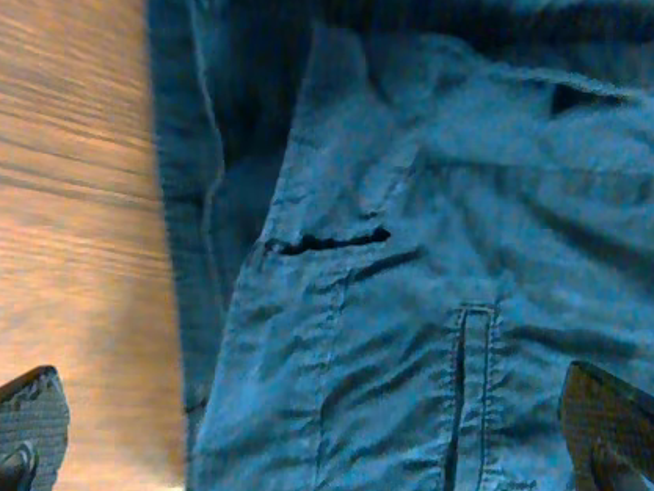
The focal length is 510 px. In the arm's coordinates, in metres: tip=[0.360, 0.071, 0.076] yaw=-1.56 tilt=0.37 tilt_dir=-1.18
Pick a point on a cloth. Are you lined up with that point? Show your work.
Cloth: pixel (488, 113)
Where the gripper would land: (230, 240)
Error right in the picture ≈ 0.088 m
Error up in the picture ≈ 0.039 m
Picture right, in the arm's axes = (cos(yaw), sin(yaw)) = (cos(-1.56), sin(-1.56)) = (0.011, -1.000)
Picture up, in the arm's axes = (-sin(yaw), cos(yaw)) = (1.000, 0.011)
Move = error right × picture right + error up × picture up = 0.088 × (0.011, -1.000) + 0.039 × (1.000, 0.011) = (0.040, -0.088) m
Goal = tip + move = (0.360, 0.071) + (0.040, -0.088) = (0.400, -0.017) m
Distance to move = √(0.040² + (-0.088)²) = 0.097 m
Lined up (within 0.02 m)? 0.097 ≥ 0.02, so no
